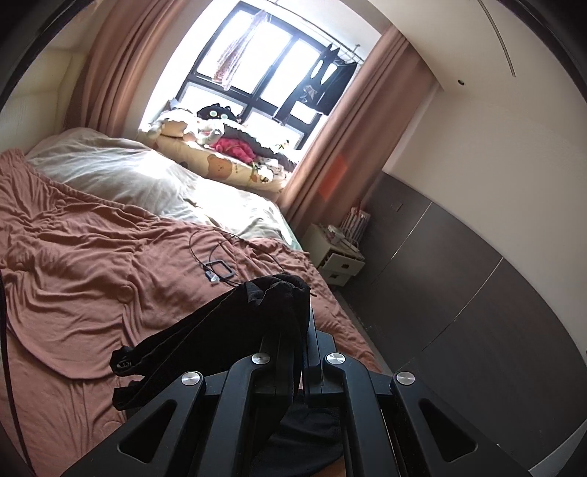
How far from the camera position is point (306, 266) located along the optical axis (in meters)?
1.09

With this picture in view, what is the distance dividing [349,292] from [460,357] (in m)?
1.07

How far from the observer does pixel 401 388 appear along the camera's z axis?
0.06 metres

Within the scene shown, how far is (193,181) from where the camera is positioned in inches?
45.04

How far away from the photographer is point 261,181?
61.61 inches

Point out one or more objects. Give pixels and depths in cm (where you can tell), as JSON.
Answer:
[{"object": "black-framed window", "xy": [264, 73]}, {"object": "white nightstand", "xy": [338, 252], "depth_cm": 161.8}, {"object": "pale sheet", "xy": [154, 183], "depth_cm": 82.2}, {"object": "bed", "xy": [91, 264]}]

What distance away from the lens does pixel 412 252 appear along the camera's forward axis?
149.7cm

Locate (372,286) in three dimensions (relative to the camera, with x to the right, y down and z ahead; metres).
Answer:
(0.619, 0.255, 1.706)

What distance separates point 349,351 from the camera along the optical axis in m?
0.75

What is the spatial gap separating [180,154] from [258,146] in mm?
617

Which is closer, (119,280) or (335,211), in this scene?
(119,280)

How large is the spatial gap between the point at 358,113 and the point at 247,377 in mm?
1676

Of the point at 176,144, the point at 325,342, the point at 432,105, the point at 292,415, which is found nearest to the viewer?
the point at 325,342

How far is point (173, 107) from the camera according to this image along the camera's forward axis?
4.387 feet

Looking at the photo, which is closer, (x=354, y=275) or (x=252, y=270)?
(x=252, y=270)

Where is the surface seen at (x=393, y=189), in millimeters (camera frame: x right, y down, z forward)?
(839, -539, 1726)

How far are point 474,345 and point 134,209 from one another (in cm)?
190.6

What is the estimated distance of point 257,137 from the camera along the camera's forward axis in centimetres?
160.5
